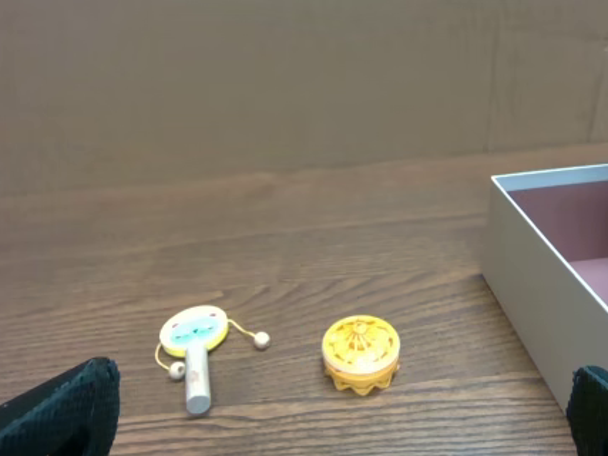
Wider than 6.9 centimetres? I mean the round yellow toy at pixel (360, 345). Write 1 for yes and 0 for no.
Answer:
0
